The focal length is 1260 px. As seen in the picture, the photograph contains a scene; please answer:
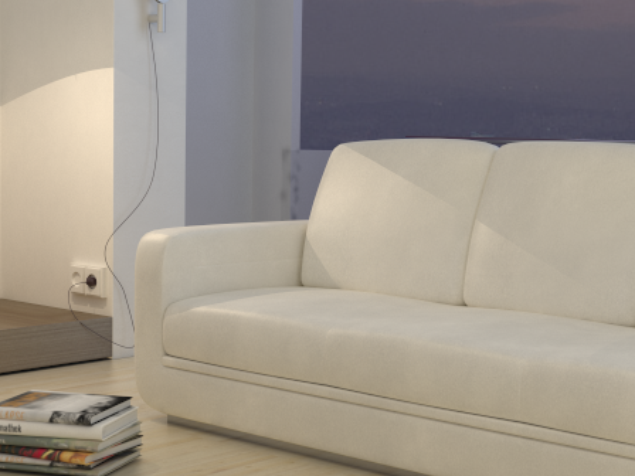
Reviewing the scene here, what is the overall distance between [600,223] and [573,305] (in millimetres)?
236

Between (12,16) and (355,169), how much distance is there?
1.83 m

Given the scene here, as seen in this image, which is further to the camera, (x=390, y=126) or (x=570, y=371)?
(x=390, y=126)

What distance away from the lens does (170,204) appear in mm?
4946

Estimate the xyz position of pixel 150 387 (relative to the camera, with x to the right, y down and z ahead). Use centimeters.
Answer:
(-49, 44, 375)

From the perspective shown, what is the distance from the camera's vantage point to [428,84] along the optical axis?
11.0 metres

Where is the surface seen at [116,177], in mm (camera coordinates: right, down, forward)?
(-740, -223, 4749)

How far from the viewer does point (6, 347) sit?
14.6 feet

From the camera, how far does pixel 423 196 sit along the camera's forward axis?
3.80 m

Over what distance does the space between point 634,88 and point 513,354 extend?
8.45 meters

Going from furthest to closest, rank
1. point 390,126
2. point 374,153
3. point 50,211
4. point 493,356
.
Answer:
point 390,126 → point 50,211 → point 374,153 → point 493,356

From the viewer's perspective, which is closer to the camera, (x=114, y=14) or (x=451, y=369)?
(x=451, y=369)

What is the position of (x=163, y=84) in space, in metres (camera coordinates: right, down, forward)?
(-0.58, -0.59, 4.88)

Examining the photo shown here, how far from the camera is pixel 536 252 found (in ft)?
11.4

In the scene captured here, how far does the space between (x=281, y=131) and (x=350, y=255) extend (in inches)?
152

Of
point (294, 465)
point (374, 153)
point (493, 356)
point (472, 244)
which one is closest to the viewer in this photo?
point (493, 356)

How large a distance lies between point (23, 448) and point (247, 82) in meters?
4.88

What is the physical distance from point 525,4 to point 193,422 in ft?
26.0

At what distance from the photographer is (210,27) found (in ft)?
24.8

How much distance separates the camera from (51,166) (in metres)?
4.99

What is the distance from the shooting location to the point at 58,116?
4940mm

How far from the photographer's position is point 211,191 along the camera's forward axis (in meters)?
7.67
